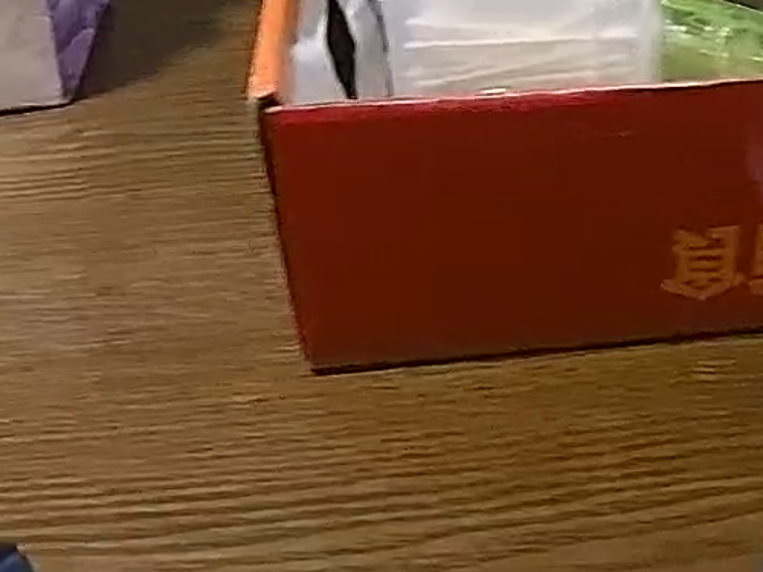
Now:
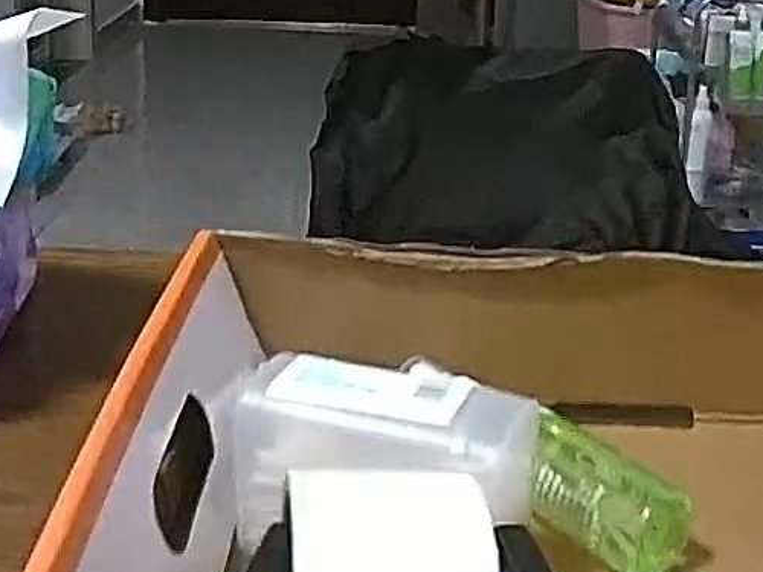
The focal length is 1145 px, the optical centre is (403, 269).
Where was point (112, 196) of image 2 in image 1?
hidden
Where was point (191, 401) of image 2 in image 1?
out of view
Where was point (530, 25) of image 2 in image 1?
out of view
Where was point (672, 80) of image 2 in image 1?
out of view
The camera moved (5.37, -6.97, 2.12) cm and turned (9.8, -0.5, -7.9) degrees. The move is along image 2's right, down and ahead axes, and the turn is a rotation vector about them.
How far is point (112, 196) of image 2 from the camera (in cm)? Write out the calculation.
In image 1: hidden, so can't triangulate
Depth by eye ≈ 276.9 cm
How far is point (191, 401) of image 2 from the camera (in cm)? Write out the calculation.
In image 1: out of view, so can't triangulate
Depth by eye ≈ 35.0 cm
